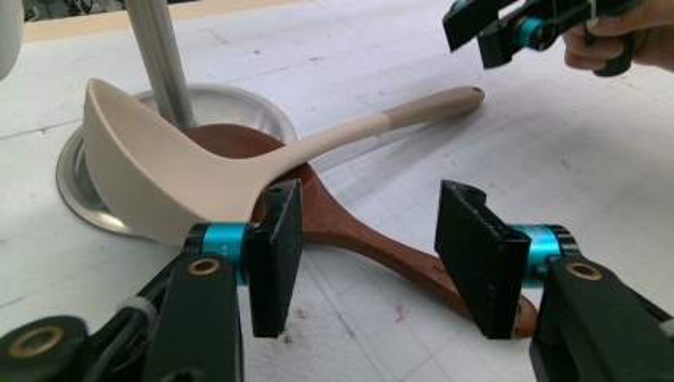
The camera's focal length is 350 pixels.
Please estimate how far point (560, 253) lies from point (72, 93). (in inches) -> About 12.7 in.
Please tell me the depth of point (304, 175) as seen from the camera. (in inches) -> Maybe 7.8 in.
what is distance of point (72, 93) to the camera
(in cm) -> Roughly 25.9 cm from the viewpoint.
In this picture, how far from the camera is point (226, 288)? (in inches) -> About 2.4 in from the camera.
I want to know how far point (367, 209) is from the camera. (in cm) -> Around 21.7 cm.
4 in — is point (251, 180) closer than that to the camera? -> no
